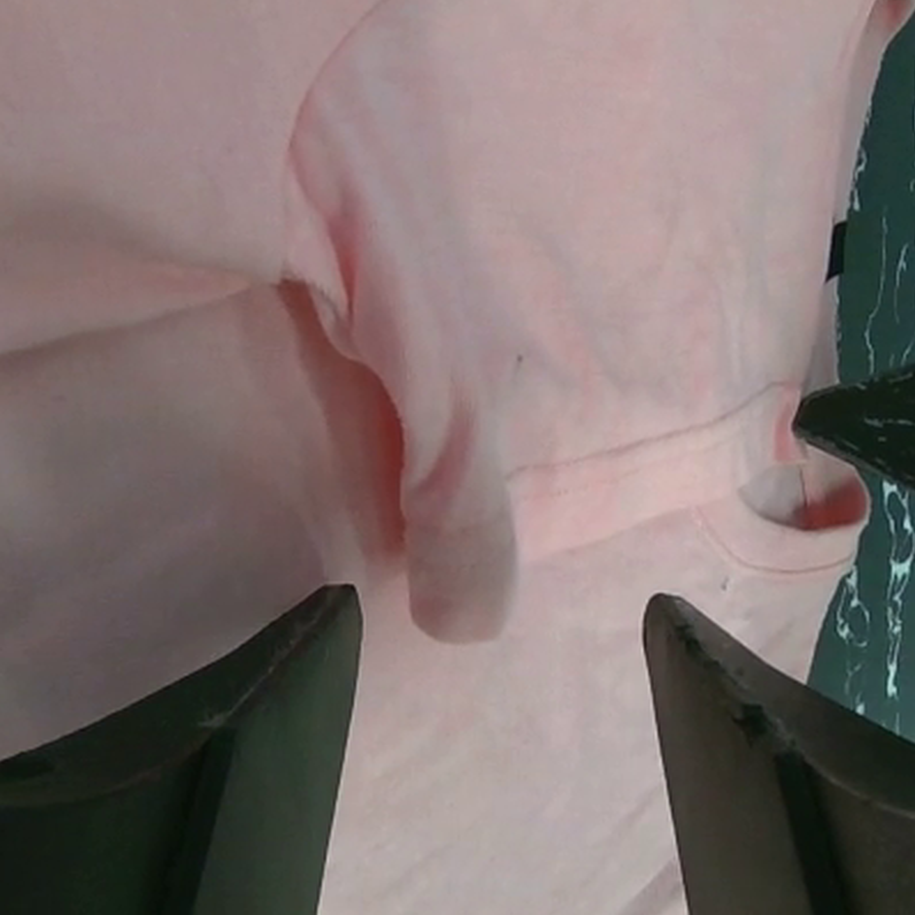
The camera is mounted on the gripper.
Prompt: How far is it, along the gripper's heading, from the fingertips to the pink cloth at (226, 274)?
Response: around 2.6 centimeters

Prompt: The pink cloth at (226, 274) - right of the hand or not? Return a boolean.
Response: false

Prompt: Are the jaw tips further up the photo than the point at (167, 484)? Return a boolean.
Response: false

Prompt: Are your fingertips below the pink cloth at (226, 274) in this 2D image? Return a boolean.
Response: true

